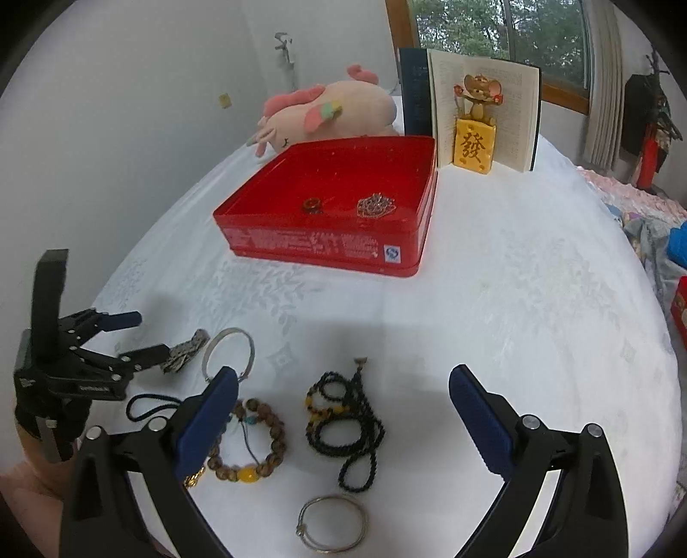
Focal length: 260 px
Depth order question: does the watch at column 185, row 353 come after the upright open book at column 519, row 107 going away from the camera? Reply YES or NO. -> NO.
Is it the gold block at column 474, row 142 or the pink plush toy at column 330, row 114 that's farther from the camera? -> pink plush toy
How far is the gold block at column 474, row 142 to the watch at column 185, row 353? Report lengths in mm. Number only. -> 504
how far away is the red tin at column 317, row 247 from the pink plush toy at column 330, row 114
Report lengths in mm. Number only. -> 316
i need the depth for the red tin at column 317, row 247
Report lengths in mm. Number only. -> 262
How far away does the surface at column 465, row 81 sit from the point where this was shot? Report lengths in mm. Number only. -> 296
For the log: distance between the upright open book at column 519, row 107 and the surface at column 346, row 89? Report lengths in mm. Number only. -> 324
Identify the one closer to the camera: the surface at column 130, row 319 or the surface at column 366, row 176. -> surface at column 130, row 319
